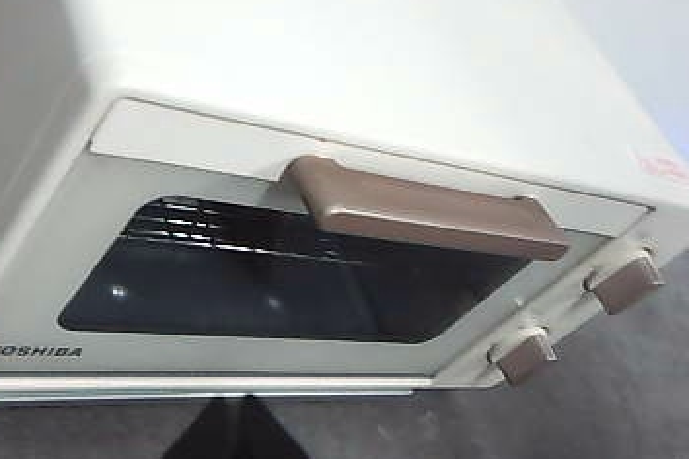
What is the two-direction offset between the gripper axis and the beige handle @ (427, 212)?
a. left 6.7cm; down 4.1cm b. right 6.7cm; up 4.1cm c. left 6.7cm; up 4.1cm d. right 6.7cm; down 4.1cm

d.

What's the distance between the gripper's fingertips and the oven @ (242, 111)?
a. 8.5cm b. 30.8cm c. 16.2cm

c.

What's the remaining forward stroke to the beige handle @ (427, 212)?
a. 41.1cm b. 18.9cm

b.

